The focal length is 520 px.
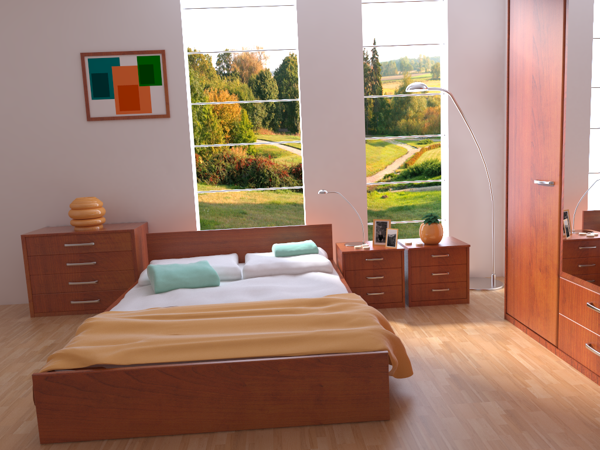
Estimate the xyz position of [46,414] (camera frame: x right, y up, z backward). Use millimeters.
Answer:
(-1015, -759, -2081)

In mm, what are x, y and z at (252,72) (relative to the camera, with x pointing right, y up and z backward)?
(-562, 1795, -6112)

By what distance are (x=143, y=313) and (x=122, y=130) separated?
1952mm

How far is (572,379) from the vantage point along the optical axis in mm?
2451

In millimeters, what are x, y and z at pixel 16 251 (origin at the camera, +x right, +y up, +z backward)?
(-2286, -215, -4184)

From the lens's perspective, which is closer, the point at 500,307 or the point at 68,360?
the point at 68,360

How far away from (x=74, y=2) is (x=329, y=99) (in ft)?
6.82

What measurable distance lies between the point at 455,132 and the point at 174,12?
7.93 ft

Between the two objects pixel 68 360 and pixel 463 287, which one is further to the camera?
pixel 463 287

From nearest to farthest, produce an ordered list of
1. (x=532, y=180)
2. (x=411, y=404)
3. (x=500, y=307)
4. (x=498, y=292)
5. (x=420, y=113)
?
(x=411, y=404)
(x=532, y=180)
(x=500, y=307)
(x=498, y=292)
(x=420, y=113)

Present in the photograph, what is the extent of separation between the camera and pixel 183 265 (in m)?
3.35

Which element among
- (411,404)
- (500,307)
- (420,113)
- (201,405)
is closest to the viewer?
(201,405)

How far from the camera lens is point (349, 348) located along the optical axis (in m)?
2.15

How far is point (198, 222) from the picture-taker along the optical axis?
433cm

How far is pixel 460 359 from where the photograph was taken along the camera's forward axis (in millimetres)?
2745

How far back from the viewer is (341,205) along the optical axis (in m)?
4.27

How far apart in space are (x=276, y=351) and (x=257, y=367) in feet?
0.34

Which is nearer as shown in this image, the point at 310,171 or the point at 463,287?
the point at 463,287

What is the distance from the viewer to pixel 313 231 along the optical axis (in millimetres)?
4033

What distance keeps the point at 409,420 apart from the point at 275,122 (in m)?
4.60

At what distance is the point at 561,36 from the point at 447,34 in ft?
5.55

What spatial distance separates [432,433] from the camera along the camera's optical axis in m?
2.05

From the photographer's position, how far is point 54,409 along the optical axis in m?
2.08
